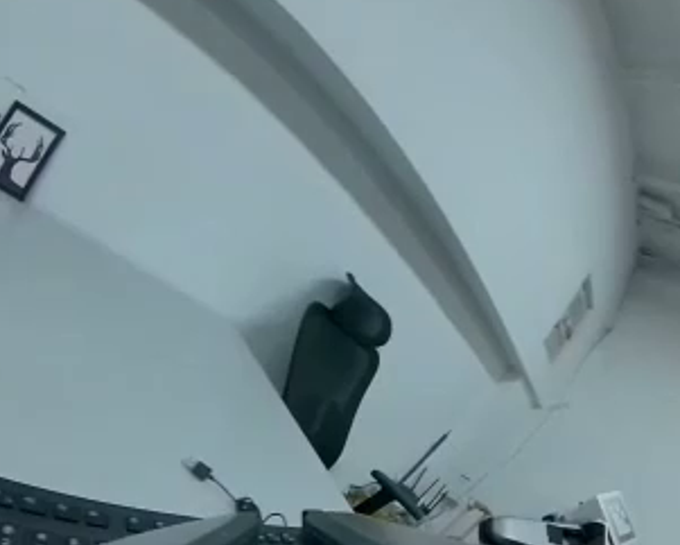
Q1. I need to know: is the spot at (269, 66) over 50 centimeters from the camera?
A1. yep

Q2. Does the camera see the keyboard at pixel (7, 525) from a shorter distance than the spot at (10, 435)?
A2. yep

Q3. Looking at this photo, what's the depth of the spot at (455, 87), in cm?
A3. about 105 centimeters

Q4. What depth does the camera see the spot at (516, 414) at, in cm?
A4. about 216 centimeters

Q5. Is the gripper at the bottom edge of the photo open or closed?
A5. The gripper is open.

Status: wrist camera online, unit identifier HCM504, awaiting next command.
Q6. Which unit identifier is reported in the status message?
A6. The reported unit identifier is HCM504.

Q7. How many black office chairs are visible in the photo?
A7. There is one black office chair.

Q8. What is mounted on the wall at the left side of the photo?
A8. A black-framed picture of an antlered animal

